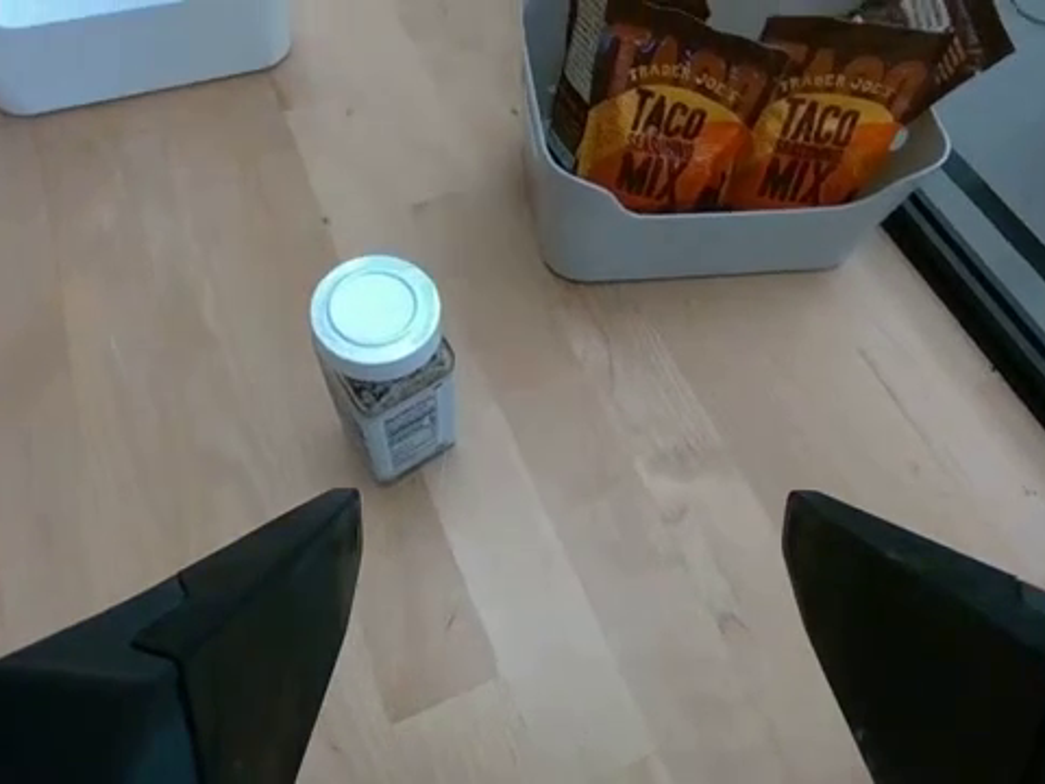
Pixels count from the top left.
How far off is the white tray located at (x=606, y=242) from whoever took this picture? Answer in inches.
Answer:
Roughly 13.4 in
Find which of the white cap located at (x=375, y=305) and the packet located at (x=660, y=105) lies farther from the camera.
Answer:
The packet
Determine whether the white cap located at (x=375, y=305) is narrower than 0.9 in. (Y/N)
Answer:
N
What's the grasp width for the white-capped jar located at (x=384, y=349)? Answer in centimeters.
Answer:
Roughly 4.6 cm
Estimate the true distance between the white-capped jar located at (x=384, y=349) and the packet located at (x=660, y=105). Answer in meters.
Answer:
Roughly 0.185 m
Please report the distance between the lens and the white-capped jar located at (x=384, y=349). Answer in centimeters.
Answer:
Roughly 23.3 cm
